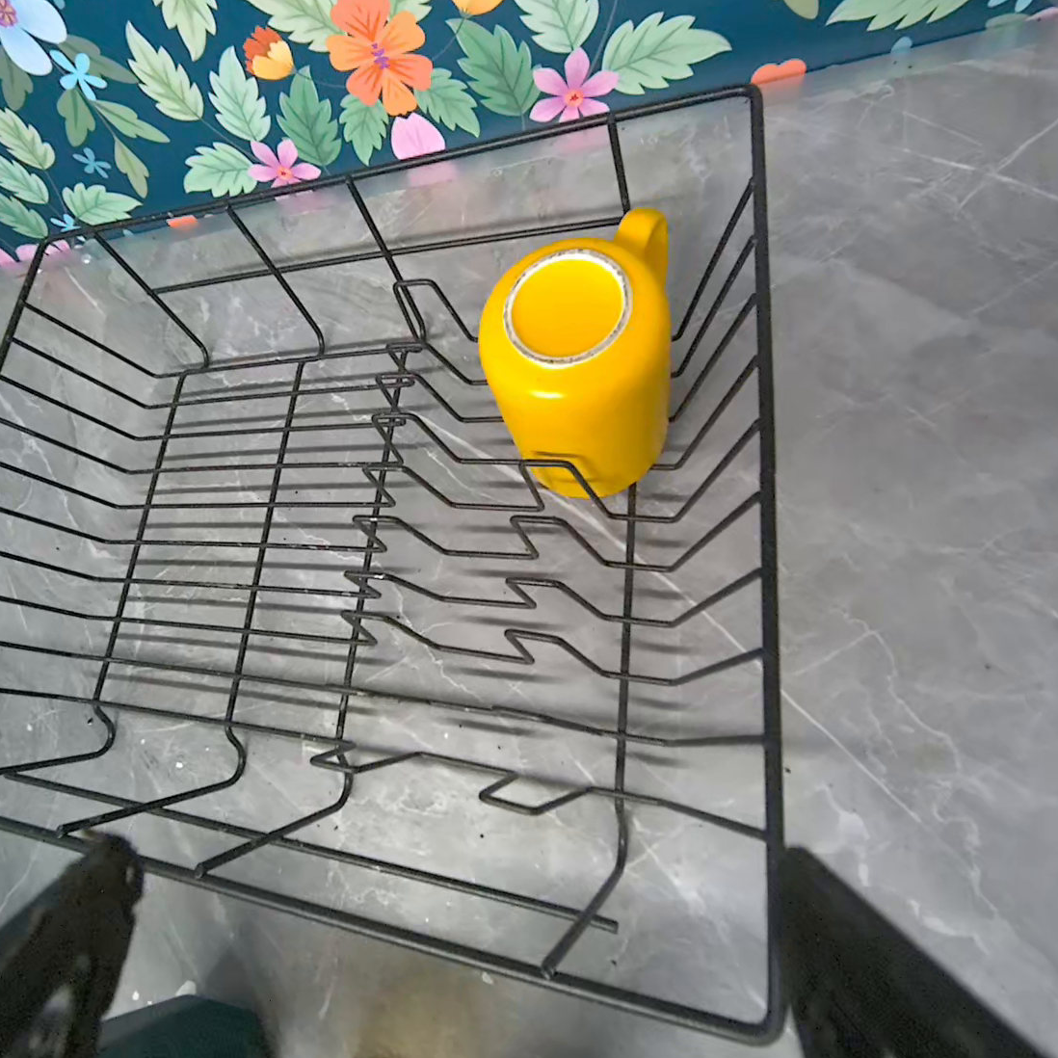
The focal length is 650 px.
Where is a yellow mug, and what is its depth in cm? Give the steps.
Pixel: (573, 393)
Endpoints: (480, 357), (669, 352)
Apparent span = sqrt((669 - 480)^2 + (357 - 352)^2) = 189 px
True span ≈ 7.4 cm
Distance from the camera = focal length * true span / apparent span = 650 * 7.4 / 189 = 25.4 cm
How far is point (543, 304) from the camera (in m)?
0.266
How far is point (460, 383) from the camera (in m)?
0.421
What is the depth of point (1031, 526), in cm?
28.6
